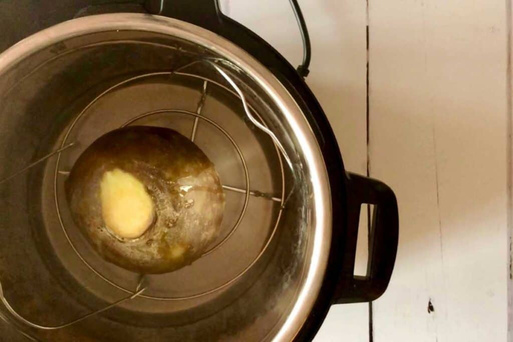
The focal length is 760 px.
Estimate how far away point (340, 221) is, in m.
0.504
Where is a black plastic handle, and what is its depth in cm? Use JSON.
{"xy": [376, 240], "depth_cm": 54.7}
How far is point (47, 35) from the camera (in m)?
0.472
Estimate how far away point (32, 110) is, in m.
0.560
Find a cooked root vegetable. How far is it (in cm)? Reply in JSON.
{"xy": [146, 198], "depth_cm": 53.6}
